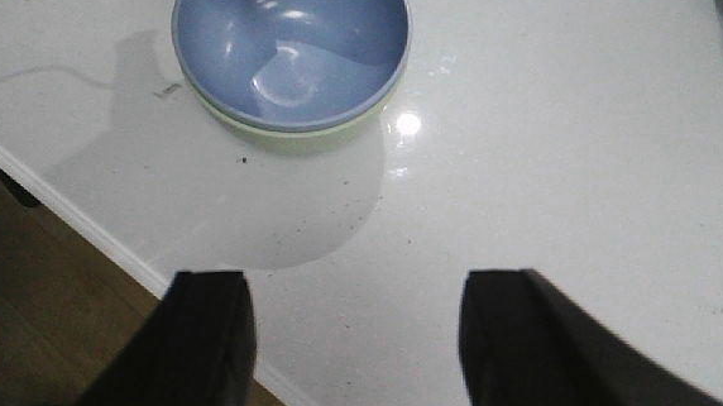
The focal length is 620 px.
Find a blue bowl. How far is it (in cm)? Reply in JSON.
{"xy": [297, 51], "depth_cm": 40.8}
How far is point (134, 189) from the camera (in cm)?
37.6
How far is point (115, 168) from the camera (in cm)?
38.3
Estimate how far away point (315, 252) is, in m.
0.360
